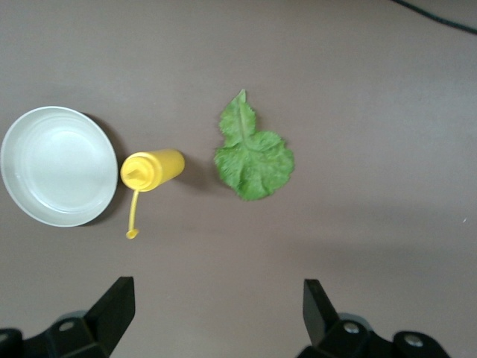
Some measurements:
- end effector tip to the plate @ [58, 164] distance: 448 millimeters.
- end effector tip to the leaf @ [254, 162] distance: 310 millimeters.
